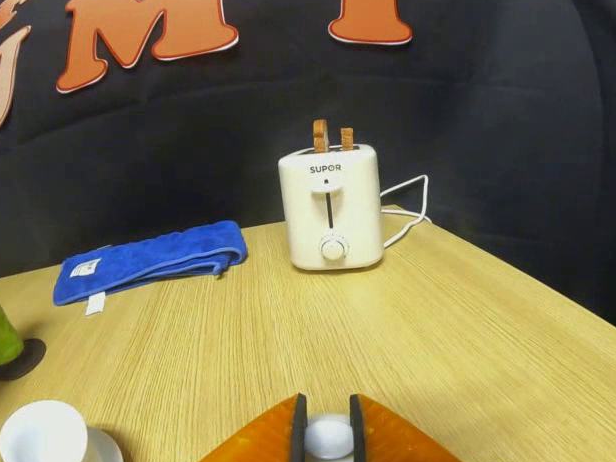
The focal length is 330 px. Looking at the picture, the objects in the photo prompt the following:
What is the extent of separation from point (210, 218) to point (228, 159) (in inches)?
5.39

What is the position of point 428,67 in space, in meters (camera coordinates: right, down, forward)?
(0.247, -0.400, 0.561)

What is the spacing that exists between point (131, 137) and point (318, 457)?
0.623m

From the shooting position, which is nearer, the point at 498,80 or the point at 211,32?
the point at 211,32

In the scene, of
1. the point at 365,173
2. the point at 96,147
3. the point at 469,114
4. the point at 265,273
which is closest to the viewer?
the point at 365,173

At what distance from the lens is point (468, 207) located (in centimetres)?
66.3

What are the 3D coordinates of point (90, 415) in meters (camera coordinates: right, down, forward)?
(-0.189, 0.170, 0.179)

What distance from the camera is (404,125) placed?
61.2 centimetres

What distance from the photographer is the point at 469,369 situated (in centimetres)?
20.0

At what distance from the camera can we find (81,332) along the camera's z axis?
0.320 metres

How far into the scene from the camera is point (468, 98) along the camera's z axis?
59.7cm

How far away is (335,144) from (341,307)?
1.294ft

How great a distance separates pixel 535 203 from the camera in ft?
1.882

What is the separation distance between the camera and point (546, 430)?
12.0 cm

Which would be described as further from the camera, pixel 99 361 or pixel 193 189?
pixel 193 189

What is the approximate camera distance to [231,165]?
0.585 m

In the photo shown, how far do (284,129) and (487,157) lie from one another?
0.436 metres

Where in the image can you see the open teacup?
(45, 446)

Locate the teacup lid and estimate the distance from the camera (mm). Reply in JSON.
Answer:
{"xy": [328, 440], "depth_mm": 104}
